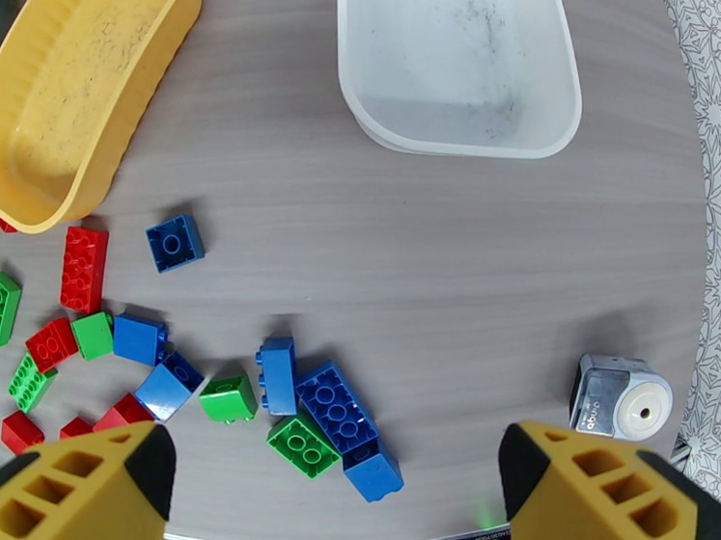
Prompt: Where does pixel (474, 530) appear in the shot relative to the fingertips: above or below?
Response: Pixel (474, 530) appears below the fingertips in the shot.

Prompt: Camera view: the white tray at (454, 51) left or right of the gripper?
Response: Right, I think.

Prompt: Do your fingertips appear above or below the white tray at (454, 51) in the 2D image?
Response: The fingertips appear below the white tray at (454, 51) in the 2D image.

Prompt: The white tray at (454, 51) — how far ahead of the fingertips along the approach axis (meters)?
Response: 0.26 meters along the approach axis.

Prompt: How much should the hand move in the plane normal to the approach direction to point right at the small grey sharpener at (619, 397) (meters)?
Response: The alignment correction needed for the small grey sharpener at (619, 397) in gripper coordinates is 0.20 meters right and 0.12 meters down.

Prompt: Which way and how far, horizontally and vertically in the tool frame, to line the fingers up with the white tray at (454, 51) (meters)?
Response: To line the gripper up with the white tray at (454, 51) in its own frame, it should move 0.08 meters right and 0.09 meters up.

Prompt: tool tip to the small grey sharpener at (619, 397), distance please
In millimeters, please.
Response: About 251 millimeters from the small grey sharpener at (619, 397).

